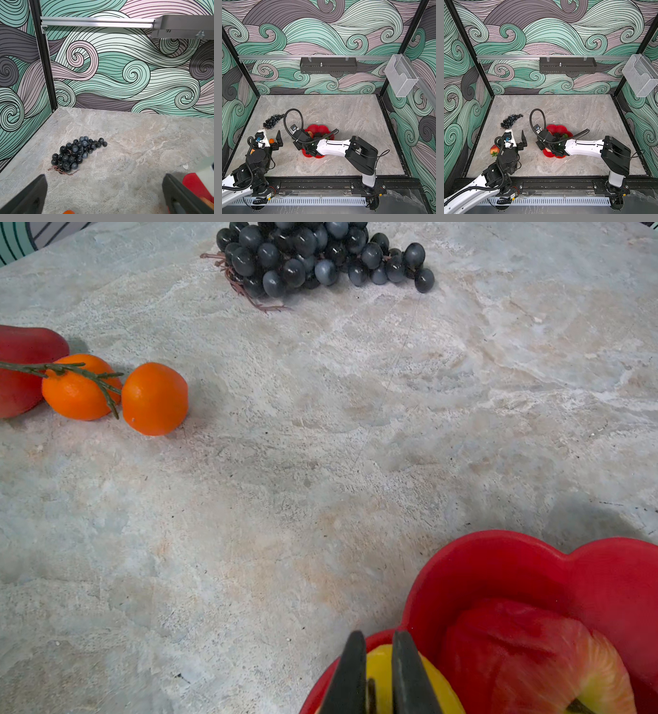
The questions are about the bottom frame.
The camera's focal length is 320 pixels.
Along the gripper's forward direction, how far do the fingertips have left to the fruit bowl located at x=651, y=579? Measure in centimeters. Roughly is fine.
6 centimeters.
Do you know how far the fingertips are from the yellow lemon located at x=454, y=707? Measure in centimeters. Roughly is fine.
3 centimeters.
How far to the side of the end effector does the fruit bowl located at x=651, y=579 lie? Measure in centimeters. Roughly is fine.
Right 14 centimeters.
